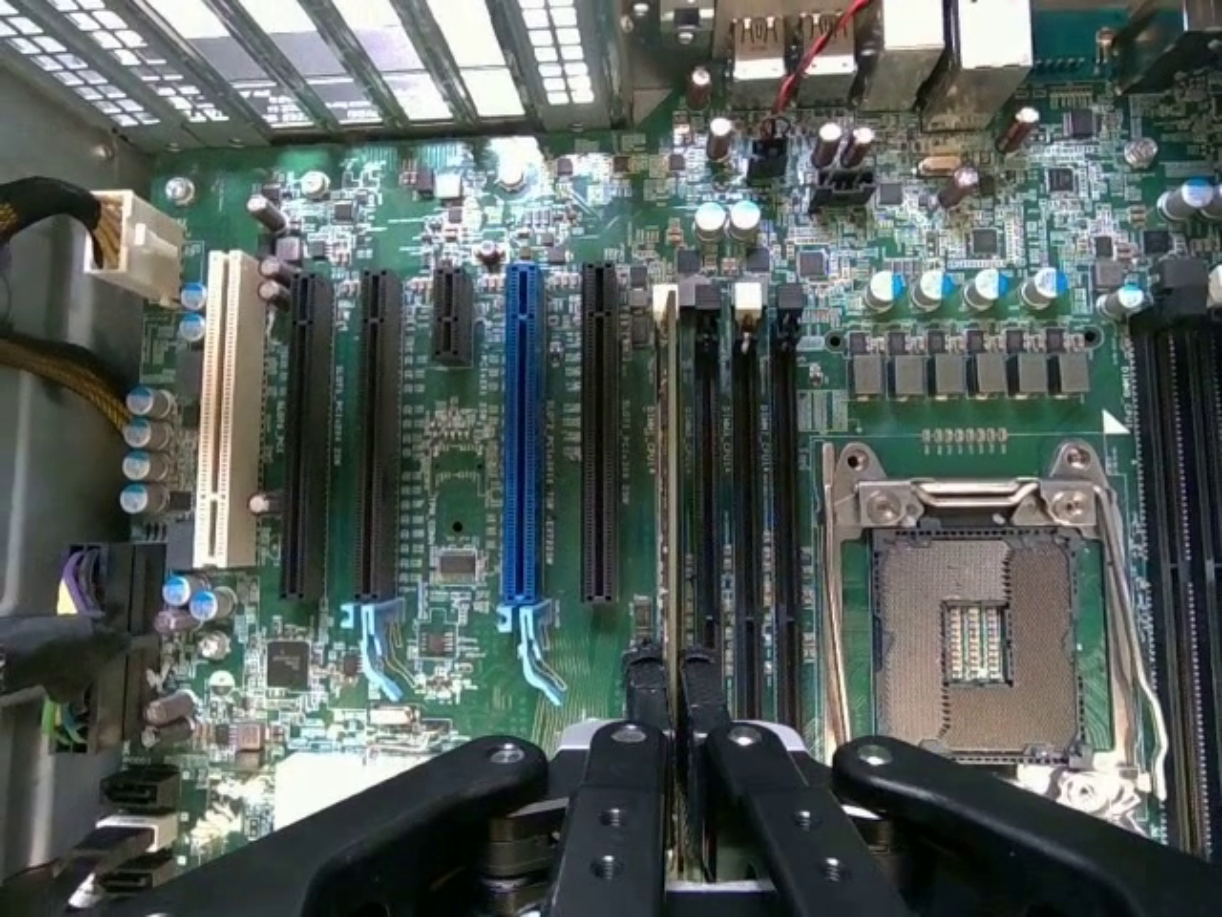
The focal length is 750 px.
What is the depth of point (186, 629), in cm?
20.1
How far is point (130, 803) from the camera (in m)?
0.199
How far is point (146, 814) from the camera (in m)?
0.200
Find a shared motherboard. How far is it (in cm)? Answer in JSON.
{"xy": [770, 392], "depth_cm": 19.9}
